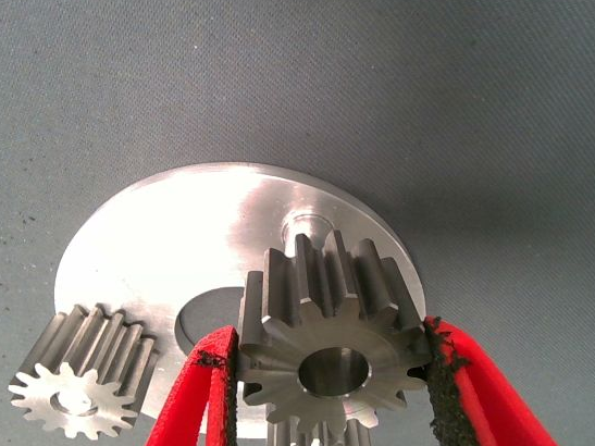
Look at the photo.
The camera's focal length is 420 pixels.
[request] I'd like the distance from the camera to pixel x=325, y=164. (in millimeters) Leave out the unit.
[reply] 128
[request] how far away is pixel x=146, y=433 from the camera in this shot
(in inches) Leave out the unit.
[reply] 7.9
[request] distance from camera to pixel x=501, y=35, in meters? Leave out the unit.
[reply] 0.109
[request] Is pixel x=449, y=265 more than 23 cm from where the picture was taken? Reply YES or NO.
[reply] NO
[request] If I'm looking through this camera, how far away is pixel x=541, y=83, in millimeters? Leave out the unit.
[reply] 116
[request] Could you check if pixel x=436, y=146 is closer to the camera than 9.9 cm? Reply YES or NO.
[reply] NO
